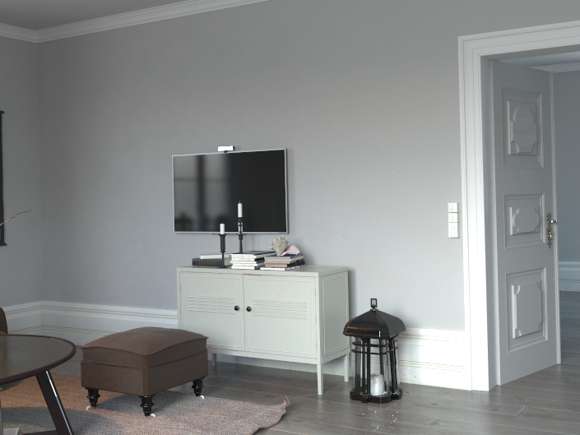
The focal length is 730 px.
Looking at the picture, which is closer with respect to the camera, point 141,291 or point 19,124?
point 141,291

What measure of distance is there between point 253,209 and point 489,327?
189cm

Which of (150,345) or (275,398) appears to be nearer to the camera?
(150,345)

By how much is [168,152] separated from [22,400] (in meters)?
2.13

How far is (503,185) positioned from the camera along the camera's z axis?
4598 mm

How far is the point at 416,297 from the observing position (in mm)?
4713

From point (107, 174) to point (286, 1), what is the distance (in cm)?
217

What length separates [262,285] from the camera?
15.5 feet

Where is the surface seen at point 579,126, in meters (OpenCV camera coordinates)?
(3.46, -1.09, 8.49)

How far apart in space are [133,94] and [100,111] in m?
0.39

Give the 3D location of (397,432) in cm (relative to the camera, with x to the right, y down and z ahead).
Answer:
(56, 111, 376)

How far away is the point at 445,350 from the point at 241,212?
1.65 metres

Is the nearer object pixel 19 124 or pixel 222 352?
pixel 222 352

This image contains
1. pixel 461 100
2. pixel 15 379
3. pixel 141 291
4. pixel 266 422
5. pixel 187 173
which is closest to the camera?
pixel 15 379

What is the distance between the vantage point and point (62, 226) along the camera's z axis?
6.54 m

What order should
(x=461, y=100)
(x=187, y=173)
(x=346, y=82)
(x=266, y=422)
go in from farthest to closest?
(x=187, y=173) → (x=346, y=82) → (x=461, y=100) → (x=266, y=422)

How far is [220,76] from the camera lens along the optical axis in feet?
18.1

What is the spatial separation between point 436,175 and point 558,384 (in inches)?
60.1

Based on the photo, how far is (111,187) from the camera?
6.19 metres

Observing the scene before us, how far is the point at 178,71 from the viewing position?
5745 mm

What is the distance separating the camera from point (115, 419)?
4.18m

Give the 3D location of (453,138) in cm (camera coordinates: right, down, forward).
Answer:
(103, -50, 453)

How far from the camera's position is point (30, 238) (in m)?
6.60
